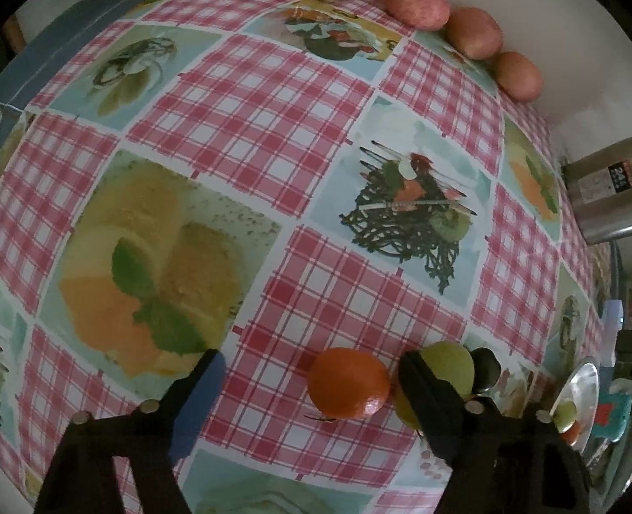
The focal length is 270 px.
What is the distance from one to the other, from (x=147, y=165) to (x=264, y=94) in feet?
0.277

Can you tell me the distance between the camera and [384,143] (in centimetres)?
16.0

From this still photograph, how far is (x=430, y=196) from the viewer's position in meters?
0.161

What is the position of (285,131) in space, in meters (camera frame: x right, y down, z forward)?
(-0.018, -0.075, 0.145)

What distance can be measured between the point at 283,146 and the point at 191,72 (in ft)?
0.316

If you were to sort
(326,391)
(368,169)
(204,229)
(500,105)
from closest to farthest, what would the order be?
(326,391)
(204,229)
(368,169)
(500,105)

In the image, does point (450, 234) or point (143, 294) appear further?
point (450, 234)

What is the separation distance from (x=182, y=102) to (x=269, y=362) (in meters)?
0.165

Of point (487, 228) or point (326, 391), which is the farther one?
point (487, 228)

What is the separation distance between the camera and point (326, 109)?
155 mm

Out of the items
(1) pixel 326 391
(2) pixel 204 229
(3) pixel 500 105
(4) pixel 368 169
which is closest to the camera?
(1) pixel 326 391

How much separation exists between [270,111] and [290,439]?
18.8 cm

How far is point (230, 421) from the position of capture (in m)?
0.110

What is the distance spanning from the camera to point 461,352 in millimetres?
123

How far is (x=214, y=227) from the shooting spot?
12.7 centimetres

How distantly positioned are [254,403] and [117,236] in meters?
0.114

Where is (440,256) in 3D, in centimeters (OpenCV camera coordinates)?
(7.8, -0.2, 15.5)

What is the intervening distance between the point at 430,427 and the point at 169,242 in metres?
0.140

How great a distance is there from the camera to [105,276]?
10.8 cm

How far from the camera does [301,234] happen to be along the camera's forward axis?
5.39 inches

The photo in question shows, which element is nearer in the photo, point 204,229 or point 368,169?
point 204,229

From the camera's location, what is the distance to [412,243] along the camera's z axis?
151 millimetres

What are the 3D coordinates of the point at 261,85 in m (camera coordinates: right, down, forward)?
(-0.035, -0.115, 0.148)
